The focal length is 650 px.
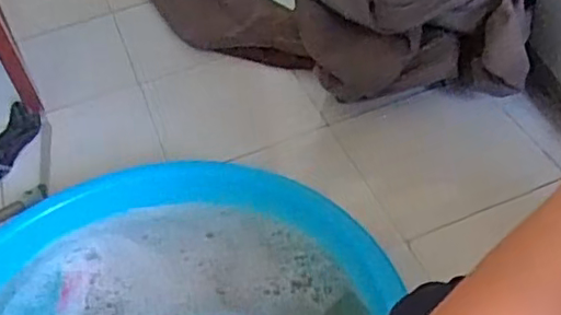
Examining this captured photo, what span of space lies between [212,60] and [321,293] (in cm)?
71.4

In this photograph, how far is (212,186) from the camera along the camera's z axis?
90.9cm

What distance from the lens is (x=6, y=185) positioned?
3.827 ft

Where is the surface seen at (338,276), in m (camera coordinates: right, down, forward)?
(0.073, 0.151, 0.818)

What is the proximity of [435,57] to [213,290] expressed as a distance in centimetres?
57.2

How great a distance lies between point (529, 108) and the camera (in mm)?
1105

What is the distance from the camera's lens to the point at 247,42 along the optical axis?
1.33m

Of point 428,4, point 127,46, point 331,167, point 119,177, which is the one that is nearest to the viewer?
point 119,177

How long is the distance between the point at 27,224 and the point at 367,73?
0.61m

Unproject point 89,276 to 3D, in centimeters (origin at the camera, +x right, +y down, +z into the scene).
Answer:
(-25.2, 15.7, 85.3)

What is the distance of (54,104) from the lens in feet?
4.12

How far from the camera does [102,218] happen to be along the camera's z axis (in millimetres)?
904

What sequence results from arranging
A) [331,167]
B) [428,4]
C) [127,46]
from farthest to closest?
[127,46] → [331,167] → [428,4]

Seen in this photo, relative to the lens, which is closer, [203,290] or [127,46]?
[203,290]

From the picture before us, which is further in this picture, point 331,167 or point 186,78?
point 186,78

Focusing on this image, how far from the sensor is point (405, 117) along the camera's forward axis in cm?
115.9

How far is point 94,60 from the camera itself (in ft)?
4.20

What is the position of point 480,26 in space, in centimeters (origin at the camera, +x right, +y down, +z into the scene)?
(33.6, -22.0, 109.1)

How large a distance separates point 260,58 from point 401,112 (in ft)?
1.11

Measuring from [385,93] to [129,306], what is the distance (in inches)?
23.31

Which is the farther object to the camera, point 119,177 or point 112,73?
point 112,73

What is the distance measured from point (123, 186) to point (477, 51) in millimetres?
637

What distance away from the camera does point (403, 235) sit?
3.274 ft
